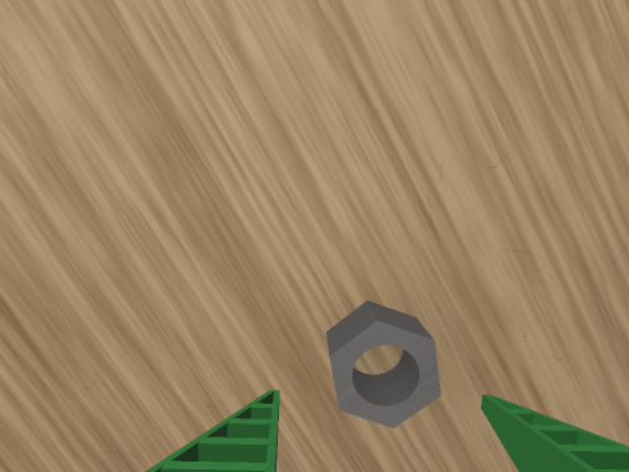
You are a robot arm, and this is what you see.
Determine if the end effector, advanced 4 cm along its pointing direction, would still be short of the nut near (393,384).
A) Yes
B) No
-> B) No
Determine if the end effector, advanced 5 cm along its pointing direction, would still be short of pixel (451,76).
A) No
B) Yes
-> A) No
Determine if the end effector, advanced 2 cm along its pointing direction, would still be short of pixel (275,33).
A) No
B) Yes
-> B) Yes
Determine if the end effector, advanced 3 cm along its pointing direction, would still be short of pixel (121,234).
A) No
B) Yes
-> B) Yes
Before approaching pixel (275,33), how far must I move horizontally and vertically to be lined up?
A) left by 3.4 cm / down by 12.3 cm
B) left by 3.4 cm / up by 12.3 cm
C) right by 3.4 cm / down by 12.3 cm
D) right by 3.4 cm / up by 12.3 cm
-> B) left by 3.4 cm / up by 12.3 cm
For alignment with pixel (121,234), how should the TCP move sideways and vertically in the tool frame?
A) right by 9.9 cm / up by 4.7 cm
B) left by 9.9 cm / up by 4.7 cm
C) left by 9.9 cm / down by 4.7 cm
D) right by 9.9 cm / down by 4.7 cm
-> B) left by 9.9 cm / up by 4.7 cm
For a straight-on approach to pixel (451,76), what lateral and vertical repositioning does the gripper need first?
A) left by 3.1 cm / up by 10.7 cm
B) left by 3.1 cm / down by 10.7 cm
C) right by 3.1 cm / up by 10.7 cm
D) right by 3.1 cm / down by 10.7 cm
-> C) right by 3.1 cm / up by 10.7 cm
Left or right: which way must the jaws travel to line up with the nut near (393,384)?
A) left
B) right
-> B) right
